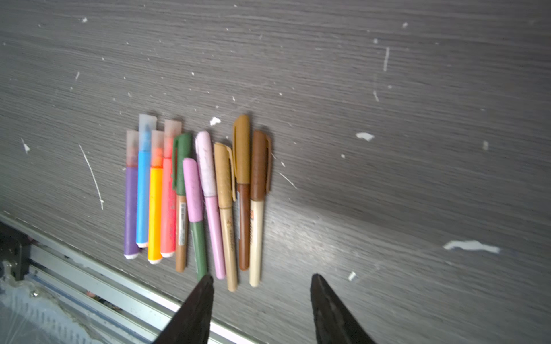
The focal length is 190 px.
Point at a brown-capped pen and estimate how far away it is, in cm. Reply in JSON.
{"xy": [242, 124], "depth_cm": 17.4}
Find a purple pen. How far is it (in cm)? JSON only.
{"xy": [133, 135], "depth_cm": 20.4}
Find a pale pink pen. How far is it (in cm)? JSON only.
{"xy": [203, 145], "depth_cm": 18.4}
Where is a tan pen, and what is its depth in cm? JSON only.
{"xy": [224, 168], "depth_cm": 18.1}
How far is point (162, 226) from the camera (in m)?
0.199
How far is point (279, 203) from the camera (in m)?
0.182
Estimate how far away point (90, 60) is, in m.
0.224
